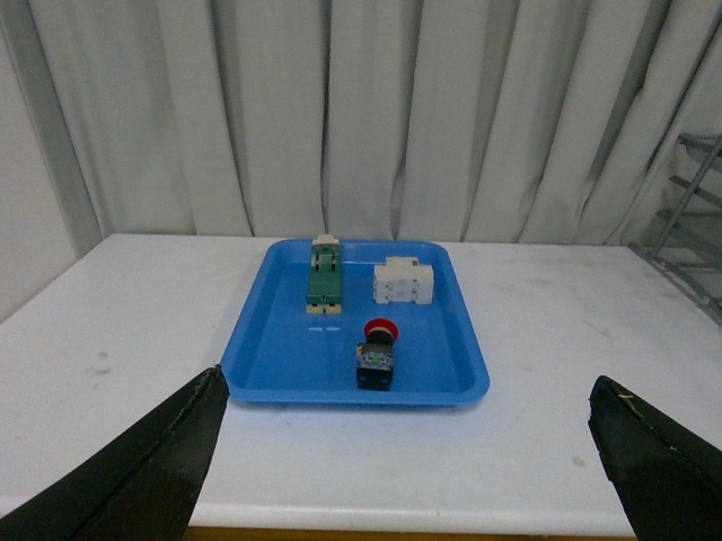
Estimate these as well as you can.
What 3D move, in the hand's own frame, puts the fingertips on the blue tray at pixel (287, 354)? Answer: 9.0 centimetres to the left, then 25.6 centimetres down, then 31.4 centimetres forward
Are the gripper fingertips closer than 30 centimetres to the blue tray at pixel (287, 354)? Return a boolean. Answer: false
